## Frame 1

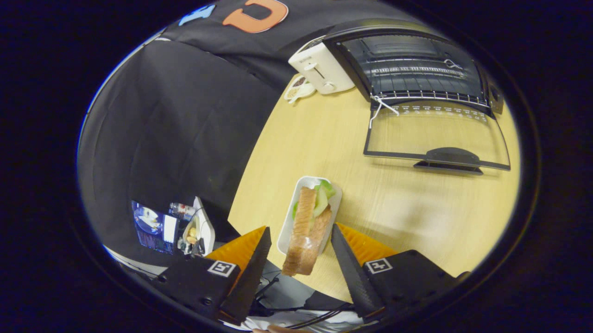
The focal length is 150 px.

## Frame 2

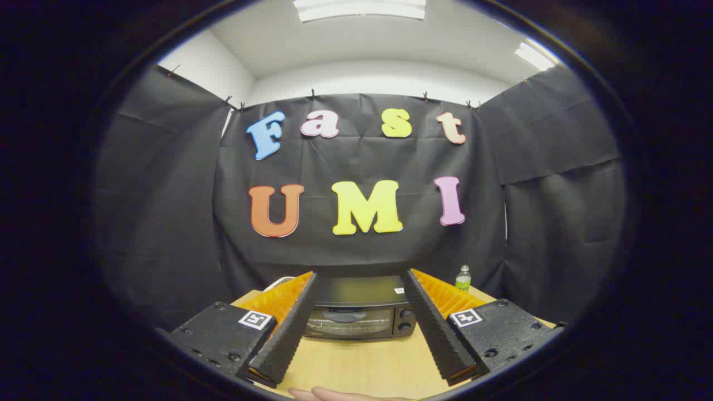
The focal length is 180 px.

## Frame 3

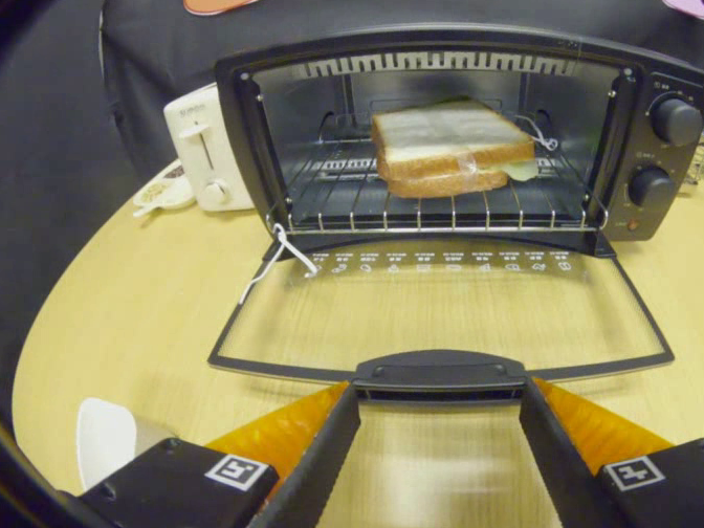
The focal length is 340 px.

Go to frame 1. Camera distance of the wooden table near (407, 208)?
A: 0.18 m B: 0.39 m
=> A
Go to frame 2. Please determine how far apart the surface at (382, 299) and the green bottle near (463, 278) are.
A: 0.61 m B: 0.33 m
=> B
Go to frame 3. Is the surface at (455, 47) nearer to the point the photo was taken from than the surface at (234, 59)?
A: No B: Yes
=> B
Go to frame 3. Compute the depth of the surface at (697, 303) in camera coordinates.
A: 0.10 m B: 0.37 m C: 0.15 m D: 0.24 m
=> C
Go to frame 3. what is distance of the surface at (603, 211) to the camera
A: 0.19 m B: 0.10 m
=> A
